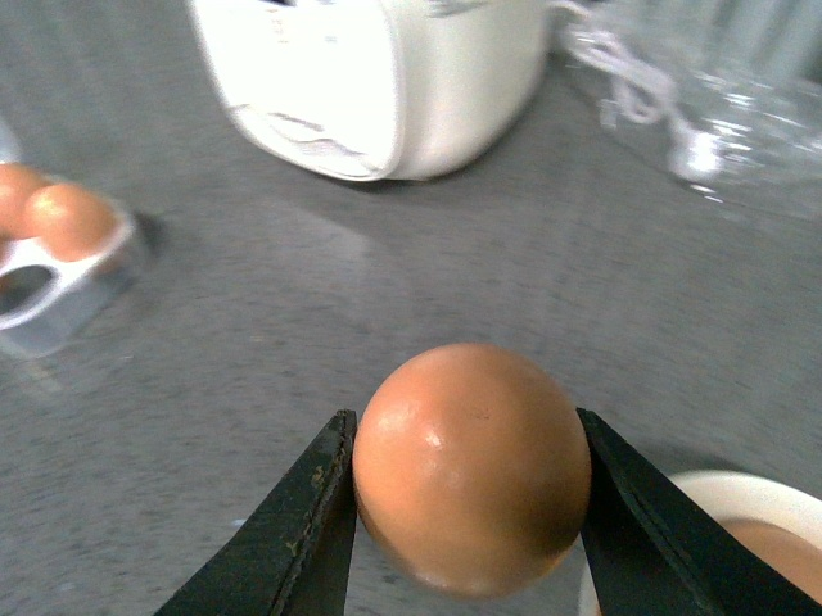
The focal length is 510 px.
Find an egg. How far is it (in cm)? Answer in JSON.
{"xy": [472, 456], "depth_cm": 7.5}
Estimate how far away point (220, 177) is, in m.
0.383
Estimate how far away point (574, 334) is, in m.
0.285
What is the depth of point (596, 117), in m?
0.408
